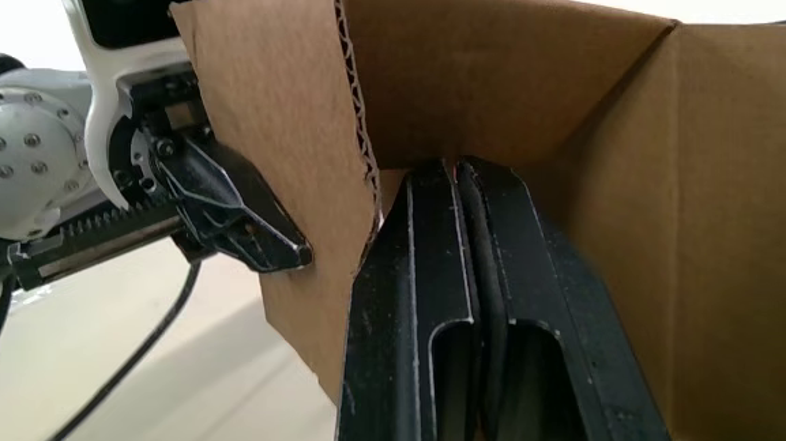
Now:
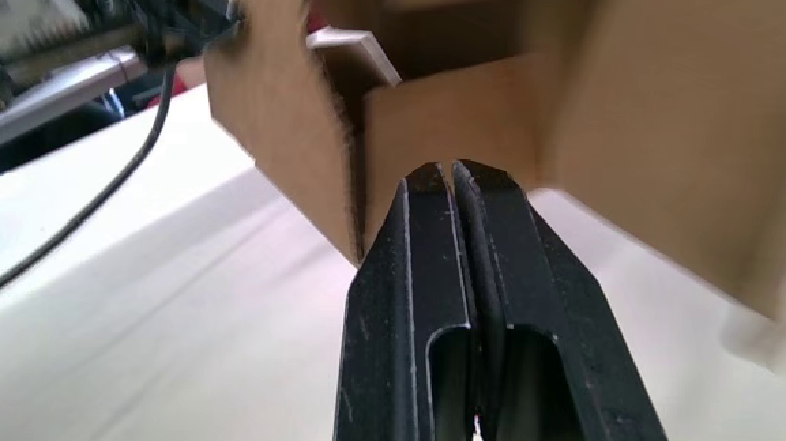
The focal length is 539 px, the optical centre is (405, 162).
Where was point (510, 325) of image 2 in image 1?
on the gripper
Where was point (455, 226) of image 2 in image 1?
on the gripper
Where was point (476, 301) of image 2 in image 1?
on the gripper
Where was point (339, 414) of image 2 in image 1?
on the gripper
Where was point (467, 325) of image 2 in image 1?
on the gripper
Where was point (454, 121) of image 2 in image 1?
hidden
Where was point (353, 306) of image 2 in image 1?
on the gripper
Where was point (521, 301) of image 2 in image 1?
on the gripper
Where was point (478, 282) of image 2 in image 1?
on the gripper
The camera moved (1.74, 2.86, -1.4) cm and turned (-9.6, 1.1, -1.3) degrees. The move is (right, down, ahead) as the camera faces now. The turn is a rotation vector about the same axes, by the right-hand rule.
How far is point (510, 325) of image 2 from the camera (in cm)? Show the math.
Same point in image 1: it moves with the camera, so can't triangulate
Estimated depth: about 5.9 cm
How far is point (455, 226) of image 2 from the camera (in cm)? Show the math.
Same point in image 1: it moves with the camera, so can't triangulate
Estimated depth: about 7.2 cm
